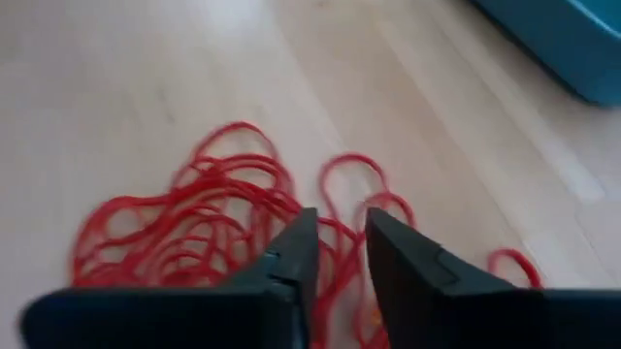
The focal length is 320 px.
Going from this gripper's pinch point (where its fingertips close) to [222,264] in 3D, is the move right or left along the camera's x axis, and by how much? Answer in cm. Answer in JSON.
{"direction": "left", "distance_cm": 4.7}

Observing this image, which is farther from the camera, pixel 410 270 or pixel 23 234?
pixel 23 234

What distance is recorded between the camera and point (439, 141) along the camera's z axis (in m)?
0.154

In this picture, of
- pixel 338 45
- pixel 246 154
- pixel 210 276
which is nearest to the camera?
pixel 210 276

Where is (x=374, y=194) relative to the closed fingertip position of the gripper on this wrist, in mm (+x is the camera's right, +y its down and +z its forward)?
(20, -9, 39)

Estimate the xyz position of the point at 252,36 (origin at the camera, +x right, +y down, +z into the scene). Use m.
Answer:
(-0.032, -0.079, 0.180)

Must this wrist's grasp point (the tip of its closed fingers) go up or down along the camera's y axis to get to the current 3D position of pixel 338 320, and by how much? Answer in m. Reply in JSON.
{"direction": "down", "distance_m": 0.041}

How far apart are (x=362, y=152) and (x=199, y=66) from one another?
10.3cm

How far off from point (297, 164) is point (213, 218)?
47 mm

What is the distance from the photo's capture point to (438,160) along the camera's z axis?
15.1cm

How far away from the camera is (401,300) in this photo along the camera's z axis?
7.6cm

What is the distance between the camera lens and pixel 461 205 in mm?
144

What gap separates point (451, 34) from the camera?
17.4 cm

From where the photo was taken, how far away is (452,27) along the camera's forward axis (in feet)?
0.576

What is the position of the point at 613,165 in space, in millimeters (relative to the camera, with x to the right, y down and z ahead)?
(142, -4, 145)

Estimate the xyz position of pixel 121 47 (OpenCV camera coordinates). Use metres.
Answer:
(-0.109, -0.074, 0.183)

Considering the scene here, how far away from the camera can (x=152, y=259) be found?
0.443 ft

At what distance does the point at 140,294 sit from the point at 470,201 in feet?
0.470

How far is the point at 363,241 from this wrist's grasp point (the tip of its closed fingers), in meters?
0.034

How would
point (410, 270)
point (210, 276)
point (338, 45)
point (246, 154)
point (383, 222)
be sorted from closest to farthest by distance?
point (410, 270)
point (383, 222)
point (210, 276)
point (246, 154)
point (338, 45)

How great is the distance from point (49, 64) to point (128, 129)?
0.071 metres

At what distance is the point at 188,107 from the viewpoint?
0.167 metres

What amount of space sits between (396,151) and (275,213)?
0.216ft

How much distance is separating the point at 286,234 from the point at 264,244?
0.192 ft

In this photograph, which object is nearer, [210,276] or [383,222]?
[383,222]

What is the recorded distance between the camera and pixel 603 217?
13.8 cm

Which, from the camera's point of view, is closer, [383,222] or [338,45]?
[383,222]
